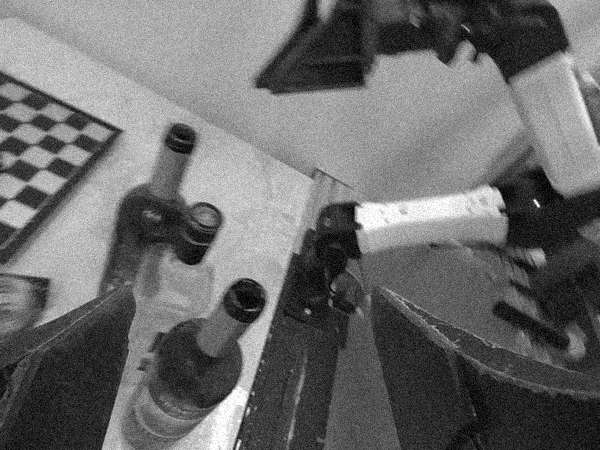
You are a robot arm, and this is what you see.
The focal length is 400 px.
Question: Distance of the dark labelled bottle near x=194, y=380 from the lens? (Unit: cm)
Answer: 30 cm.

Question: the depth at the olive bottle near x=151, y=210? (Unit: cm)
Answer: 37 cm.

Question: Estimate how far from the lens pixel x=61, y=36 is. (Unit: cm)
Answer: 80 cm.

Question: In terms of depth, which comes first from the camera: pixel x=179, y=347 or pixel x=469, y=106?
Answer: Pixel x=179, y=347.

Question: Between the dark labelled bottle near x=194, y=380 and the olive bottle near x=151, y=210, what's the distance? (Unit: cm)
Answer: 16 cm.

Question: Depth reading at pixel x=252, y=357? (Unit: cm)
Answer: 55 cm.

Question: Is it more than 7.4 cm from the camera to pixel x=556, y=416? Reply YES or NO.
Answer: NO.

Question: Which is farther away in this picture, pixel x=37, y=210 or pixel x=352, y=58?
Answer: Pixel x=37, y=210.

